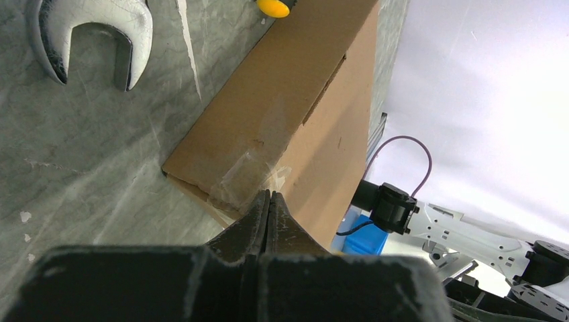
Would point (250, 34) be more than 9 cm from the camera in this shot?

yes

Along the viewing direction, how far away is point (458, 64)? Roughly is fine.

I'd estimate 66 cm.

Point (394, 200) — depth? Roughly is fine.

Estimated at 58 cm.

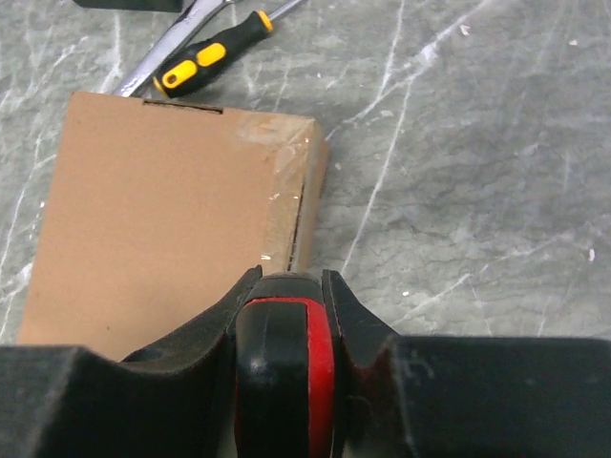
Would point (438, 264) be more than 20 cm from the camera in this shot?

yes

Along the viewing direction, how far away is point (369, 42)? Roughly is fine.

I'd estimate 32 cm.

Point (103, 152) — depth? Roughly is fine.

Estimated at 28 cm.

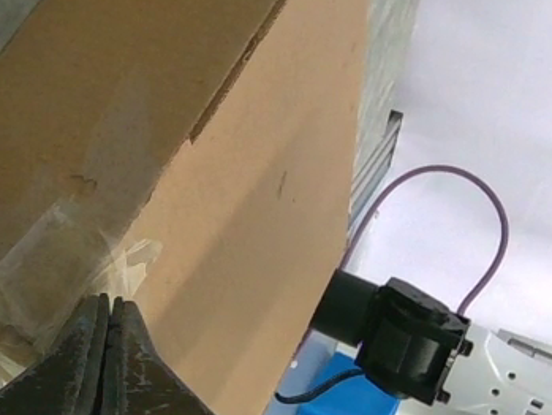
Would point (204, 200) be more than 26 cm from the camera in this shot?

no

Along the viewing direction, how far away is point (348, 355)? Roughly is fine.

I'd estimate 108 cm.

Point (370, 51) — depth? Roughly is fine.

Estimated at 60 cm.

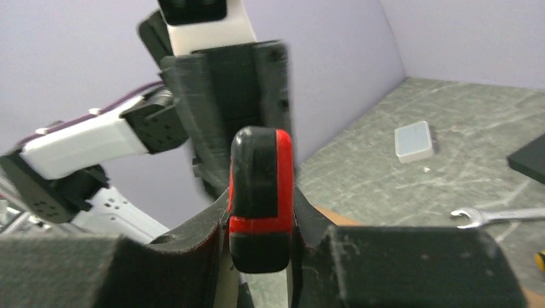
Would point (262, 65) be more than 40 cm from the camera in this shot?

no

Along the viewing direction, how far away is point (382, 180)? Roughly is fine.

I'd estimate 60 cm.

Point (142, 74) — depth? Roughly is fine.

Estimated at 66 cm.

